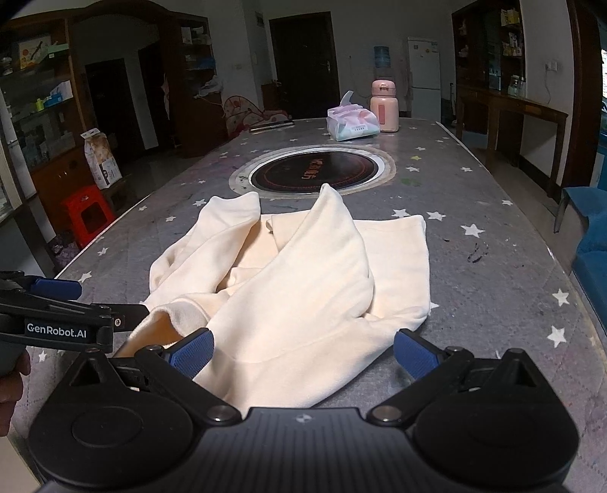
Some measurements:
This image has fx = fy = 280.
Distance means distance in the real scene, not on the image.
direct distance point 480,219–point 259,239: 28 cm
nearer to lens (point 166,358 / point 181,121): Point 166,358
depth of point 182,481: 3 cm
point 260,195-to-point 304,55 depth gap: 333 cm
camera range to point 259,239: 31 cm
